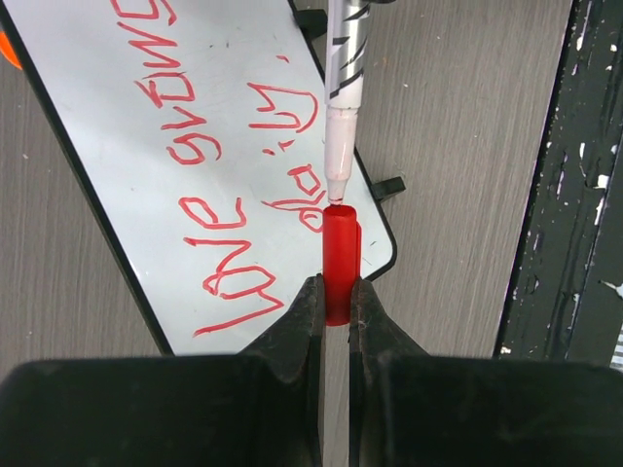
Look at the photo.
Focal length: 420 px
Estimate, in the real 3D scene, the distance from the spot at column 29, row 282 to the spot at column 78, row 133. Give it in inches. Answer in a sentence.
In the real scene, the spot at column 29, row 282 and the spot at column 78, row 133 are separated by 11.6 inches, point to point.
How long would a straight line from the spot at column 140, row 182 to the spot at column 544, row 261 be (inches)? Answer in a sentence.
Measured point to point, the spot at column 140, row 182 and the spot at column 544, row 261 are 13.5 inches apart.
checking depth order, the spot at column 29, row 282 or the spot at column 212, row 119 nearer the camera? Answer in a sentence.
Of the spot at column 29, row 282 and the spot at column 212, row 119, the one in front from the camera's view is the spot at column 212, row 119.
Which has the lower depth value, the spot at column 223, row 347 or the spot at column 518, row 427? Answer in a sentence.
In the comparison between the spot at column 223, row 347 and the spot at column 518, row 427, the closer to the camera is the spot at column 518, row 427.
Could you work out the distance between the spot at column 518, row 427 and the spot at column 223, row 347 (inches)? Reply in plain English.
Straight-line distance, the spot at column 518, row 427 to the spot at column 223, row 347: 9.8 inches.
